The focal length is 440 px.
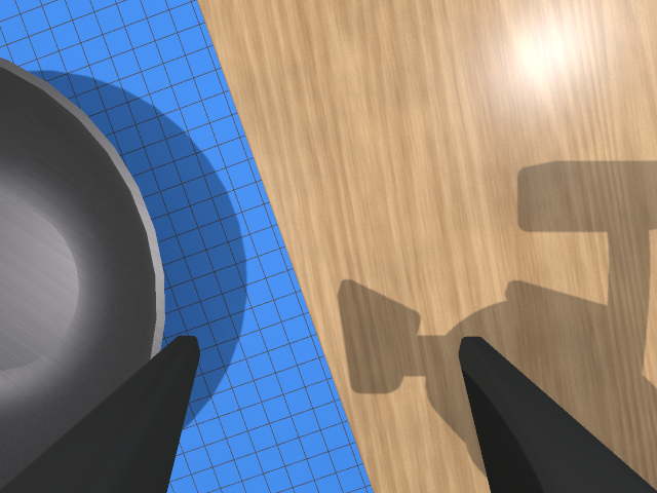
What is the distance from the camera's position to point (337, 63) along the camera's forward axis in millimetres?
188

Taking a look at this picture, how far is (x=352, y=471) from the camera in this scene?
7.62 inches

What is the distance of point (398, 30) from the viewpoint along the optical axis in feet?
0.613

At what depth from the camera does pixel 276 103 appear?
7.43 inches

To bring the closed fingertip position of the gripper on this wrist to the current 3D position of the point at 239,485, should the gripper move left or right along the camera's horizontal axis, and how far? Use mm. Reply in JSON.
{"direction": "left", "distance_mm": 40}

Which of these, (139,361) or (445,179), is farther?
(445,179)

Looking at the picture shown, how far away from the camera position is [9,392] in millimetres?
190

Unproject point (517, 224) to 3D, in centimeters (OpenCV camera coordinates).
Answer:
(8.2, -1.0, 18.9)

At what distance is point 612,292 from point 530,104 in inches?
3.49

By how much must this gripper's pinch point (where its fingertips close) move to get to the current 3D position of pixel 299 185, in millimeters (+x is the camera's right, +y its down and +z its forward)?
(-13, -52, 80)

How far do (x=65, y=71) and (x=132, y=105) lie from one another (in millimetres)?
33

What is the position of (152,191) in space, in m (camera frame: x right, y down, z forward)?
(-0.077, -0.024, 0.190)

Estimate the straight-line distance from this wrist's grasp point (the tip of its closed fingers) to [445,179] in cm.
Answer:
10.8

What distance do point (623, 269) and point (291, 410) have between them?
157 millimetres

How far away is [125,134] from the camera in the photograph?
0.622 feet

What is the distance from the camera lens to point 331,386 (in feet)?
0.631

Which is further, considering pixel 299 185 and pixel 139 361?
pixel 299 185

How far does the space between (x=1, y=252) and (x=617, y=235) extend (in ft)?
0.871

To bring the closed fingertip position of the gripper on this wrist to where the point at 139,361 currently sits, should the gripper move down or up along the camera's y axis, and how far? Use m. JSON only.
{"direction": "down", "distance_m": 0.018}

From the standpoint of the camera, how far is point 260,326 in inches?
7.55

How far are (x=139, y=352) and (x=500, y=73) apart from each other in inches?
7.36

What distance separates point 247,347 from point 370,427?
65 mm

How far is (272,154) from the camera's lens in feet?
0.622

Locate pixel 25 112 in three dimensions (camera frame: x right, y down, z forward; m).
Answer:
(-0.115, -0.051, 0.166)

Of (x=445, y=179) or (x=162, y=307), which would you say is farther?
(x=445, y=179)
